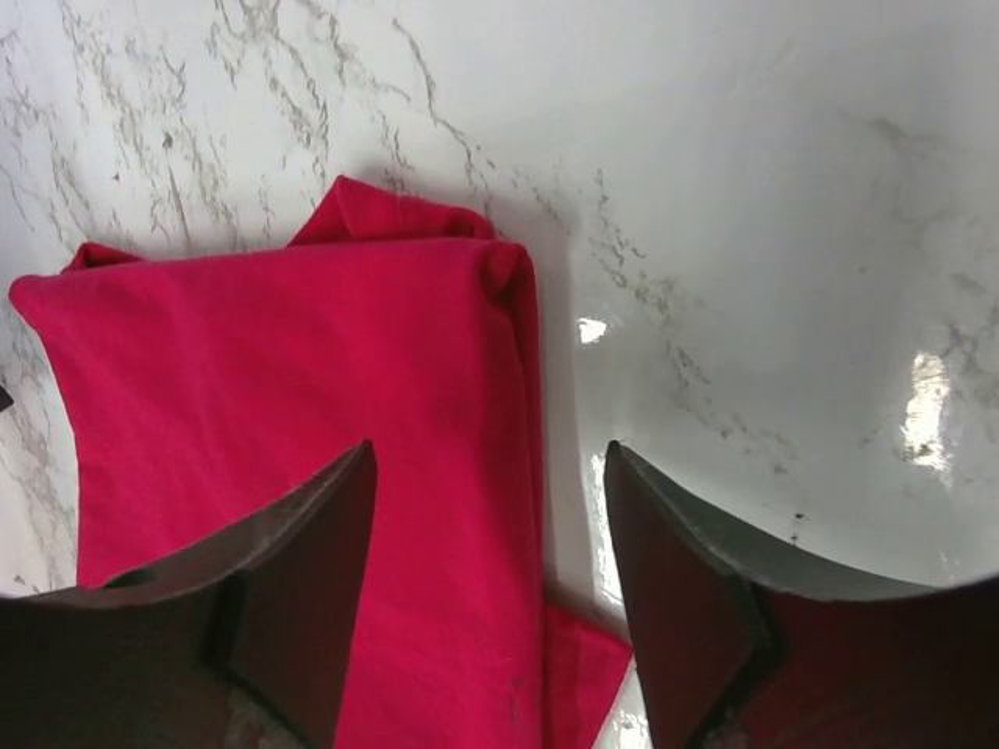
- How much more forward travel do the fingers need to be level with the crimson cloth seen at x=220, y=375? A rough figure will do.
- 0.05 metres
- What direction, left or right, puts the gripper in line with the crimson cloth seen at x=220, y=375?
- left
